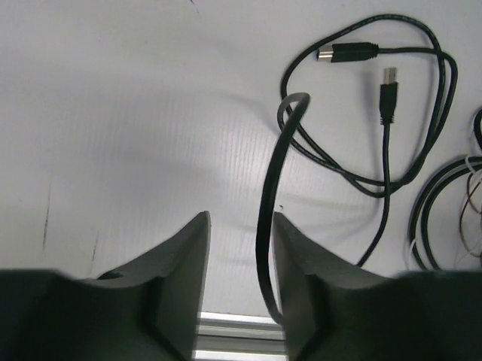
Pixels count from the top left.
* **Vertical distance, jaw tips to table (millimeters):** 119
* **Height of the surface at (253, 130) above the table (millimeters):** 0
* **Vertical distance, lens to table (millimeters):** 263
